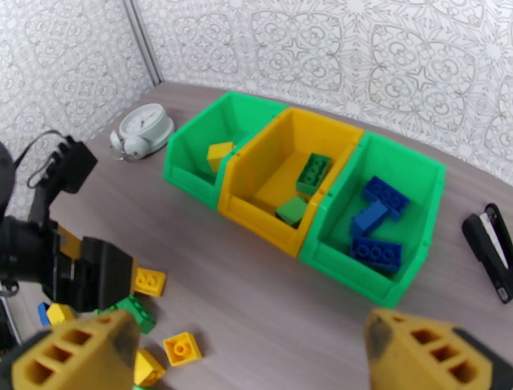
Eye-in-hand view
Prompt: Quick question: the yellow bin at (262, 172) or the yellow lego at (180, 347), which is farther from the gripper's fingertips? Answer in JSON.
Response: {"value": "yellow bin"}

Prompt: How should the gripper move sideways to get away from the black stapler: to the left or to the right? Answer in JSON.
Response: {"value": "left"}

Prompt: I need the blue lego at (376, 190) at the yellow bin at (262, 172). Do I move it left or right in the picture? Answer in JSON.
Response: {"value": "left"}

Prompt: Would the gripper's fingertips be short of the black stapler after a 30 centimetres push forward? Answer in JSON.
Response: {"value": false}

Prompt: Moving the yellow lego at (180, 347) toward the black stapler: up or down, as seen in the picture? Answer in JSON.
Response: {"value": "up"}

